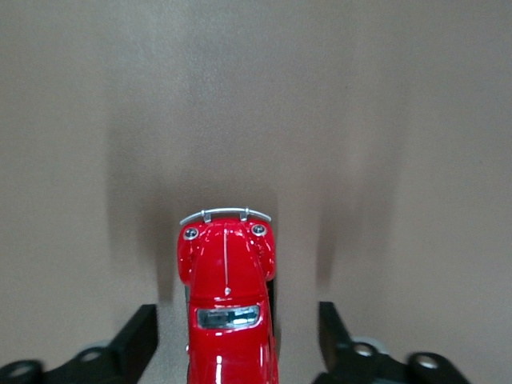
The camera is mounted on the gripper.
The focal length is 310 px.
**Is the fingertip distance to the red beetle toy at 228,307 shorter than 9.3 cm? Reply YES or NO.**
YES

